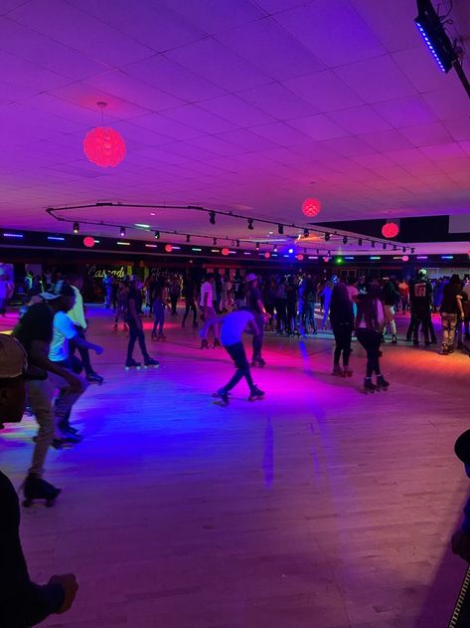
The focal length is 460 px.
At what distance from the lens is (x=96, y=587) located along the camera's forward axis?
7.04 feet

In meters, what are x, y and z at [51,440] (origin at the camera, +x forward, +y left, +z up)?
(3.09, 1.22, -0.84)

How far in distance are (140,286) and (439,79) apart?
4.61 metres

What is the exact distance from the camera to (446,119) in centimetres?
486

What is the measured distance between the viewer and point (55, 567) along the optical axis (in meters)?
2.27

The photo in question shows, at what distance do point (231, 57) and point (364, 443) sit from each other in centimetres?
331

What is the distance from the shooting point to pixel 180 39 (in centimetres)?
330

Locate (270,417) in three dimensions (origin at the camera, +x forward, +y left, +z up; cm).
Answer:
(471, -36, -105)

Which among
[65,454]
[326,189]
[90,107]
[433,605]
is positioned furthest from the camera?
[326,189]

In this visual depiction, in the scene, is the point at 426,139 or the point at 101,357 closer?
the point at 426,139

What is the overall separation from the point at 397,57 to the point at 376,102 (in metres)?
0.87

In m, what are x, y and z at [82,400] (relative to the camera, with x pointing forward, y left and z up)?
(5.32, 1.74, -0.99)

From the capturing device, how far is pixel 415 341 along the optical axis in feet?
31.8

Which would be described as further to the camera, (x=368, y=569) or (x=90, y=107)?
(x=90, y=107)

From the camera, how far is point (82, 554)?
2387 millimetres

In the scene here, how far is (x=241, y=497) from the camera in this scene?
3.02m

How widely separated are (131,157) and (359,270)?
29.6 m

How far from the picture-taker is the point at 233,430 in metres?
4.31

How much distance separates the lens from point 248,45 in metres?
3.38

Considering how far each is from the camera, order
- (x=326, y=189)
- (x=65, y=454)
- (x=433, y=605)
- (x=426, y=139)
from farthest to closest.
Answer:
(x=326, y=189) > (x=426, y=139) > (x=65, y=454) > (x=433, y=605)

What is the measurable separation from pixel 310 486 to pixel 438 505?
0.81 meters

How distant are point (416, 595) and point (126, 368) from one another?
5560 millimetres

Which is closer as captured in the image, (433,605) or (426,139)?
(433,605)
